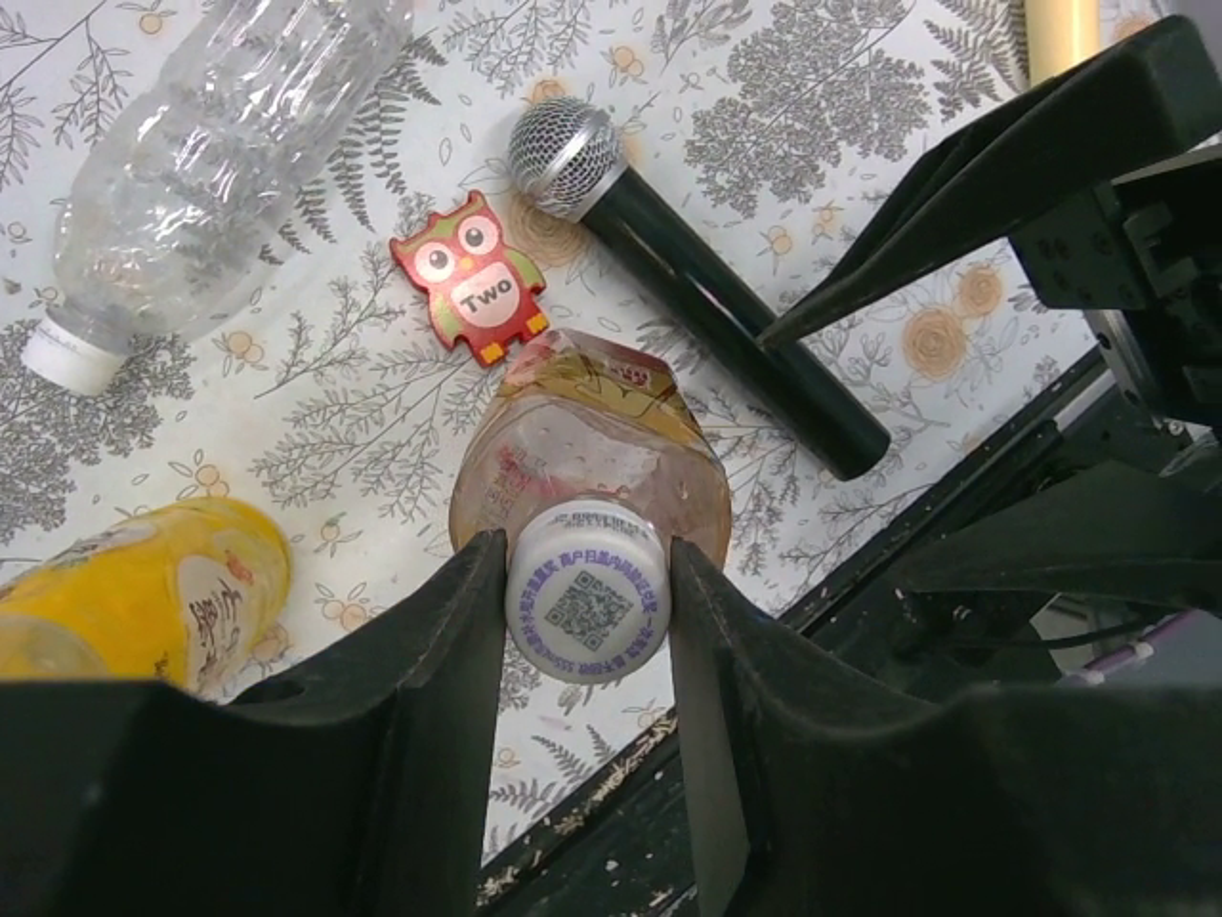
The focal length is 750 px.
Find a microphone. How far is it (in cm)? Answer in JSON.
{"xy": [569, 167], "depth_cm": 31.4}
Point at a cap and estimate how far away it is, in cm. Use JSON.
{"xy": [587, 591], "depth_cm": 13.3}
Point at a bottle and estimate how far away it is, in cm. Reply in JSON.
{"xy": [592, 463], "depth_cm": 15.9}
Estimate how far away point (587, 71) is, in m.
0.360
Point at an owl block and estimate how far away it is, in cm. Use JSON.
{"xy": [482, 285], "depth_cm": 33.7}
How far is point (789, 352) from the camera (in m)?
0.356
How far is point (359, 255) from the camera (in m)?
0.343
